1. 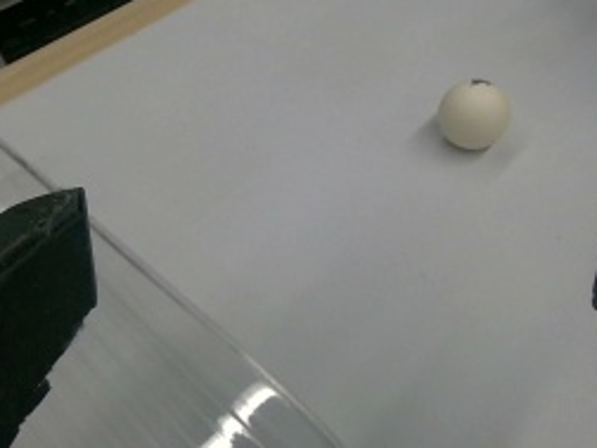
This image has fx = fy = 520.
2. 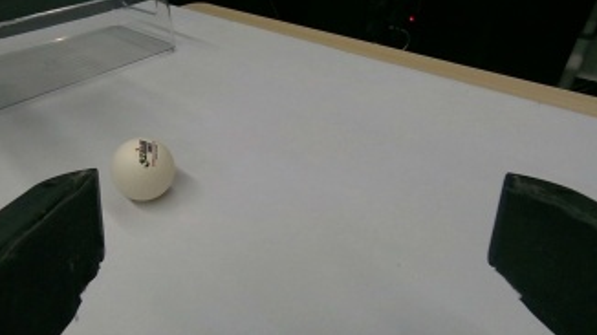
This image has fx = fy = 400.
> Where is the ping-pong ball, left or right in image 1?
right
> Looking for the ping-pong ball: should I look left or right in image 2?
left
